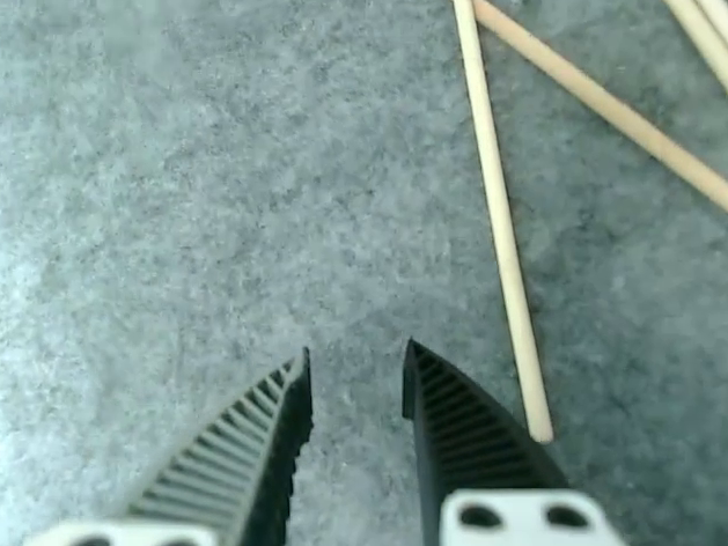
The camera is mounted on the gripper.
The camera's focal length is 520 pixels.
dist the lone chopstick at x=502, y=229 to the surface at x=249, y=255 (centimeters)? No need to be exact.
=> 8
dist the surface at x=663, y=74 to the surface at x=497, y=245 (centimeters)? No need to be exact.
=> 7
dist the surface at x=375, y=360 to the surface at x=660, y=208 (centimeters)? No need to be exact.
=> 9
dist the surface at x=553, y=230 to the surface at x=370, y=370 (centimeters)? No need to be exact.
=> 6
Tell me the distance from the viewpoint to the lone chopstick at x=502, y=229. Give it in centimeters. No need to be exact.
=> 15
Need depth of the surface at x=553, y=230 from the camera. Give it in centimeters. No need to be exact.
=> 15
Compute the depth of the surface at x=375, y=360 in camera coordinates. Give it in centimeters. No need to be exact.
=> 15
